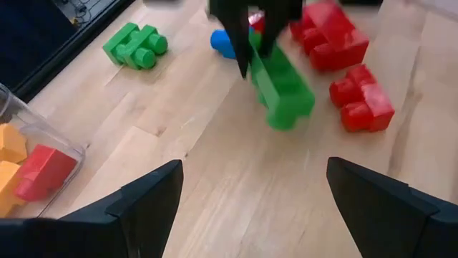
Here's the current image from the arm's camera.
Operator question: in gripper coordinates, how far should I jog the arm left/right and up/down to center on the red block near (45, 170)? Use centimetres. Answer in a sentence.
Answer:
The in-plane displacement from the gripper axis to the red block near (45, 170) amounts to 21 cm to the left and 7 cm down.
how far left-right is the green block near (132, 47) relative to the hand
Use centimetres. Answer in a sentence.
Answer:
Measured sideways from the fingers, the position of the green block near (132, 47) is 15 cm to the left.
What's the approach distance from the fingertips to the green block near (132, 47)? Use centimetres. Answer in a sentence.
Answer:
Measured along the approach axis, the fingertips are short of the green block near (132, 47) by 26 cm.
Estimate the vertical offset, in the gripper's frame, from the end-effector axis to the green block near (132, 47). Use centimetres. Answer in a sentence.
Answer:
The gripper's vertical error to the green block near (132, 47), expressed in its own frame, is 6 cm up.
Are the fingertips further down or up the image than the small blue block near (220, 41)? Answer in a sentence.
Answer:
The fingertips are further down in the image.
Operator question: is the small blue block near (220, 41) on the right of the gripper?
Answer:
no
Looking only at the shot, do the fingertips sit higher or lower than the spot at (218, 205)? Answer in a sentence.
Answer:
The fingertips are higher in the shot.
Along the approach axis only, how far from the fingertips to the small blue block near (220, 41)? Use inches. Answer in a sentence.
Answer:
Ignoring sideways offset, the small blue block near (220, 41) is ahead of the fingertips along the gripper's axis by 9 in.
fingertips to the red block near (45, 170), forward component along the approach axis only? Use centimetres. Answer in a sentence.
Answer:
In the gripper's forward direction, the gap from the tips to the red block near (45, 170) measures 12 cm.
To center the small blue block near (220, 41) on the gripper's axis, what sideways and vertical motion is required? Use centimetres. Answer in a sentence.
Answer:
The alignment correction needed for the small blue block near (220, 41) in the tool frame is 3 cm to the left and 6 cm up.
